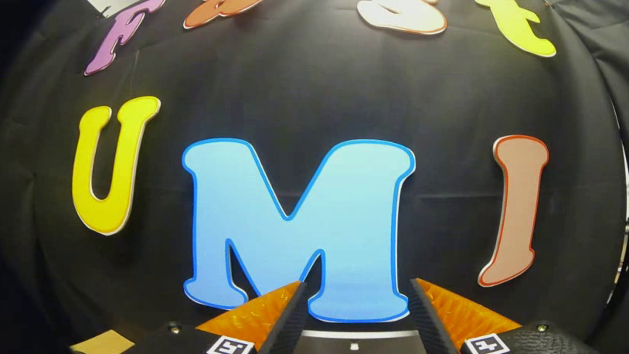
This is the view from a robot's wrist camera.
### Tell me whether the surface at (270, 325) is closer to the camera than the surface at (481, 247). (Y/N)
Y

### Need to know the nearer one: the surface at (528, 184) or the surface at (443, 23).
Closer: the surface at (528, 184)

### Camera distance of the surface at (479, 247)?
Depth: 29.2 centimetres.

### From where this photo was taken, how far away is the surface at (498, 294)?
Estimated at 28.8 centimetres.

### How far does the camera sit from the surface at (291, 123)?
About 33.9 centimetres from the camera.

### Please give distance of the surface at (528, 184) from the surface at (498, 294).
They're about 22.6 centimetres apart.

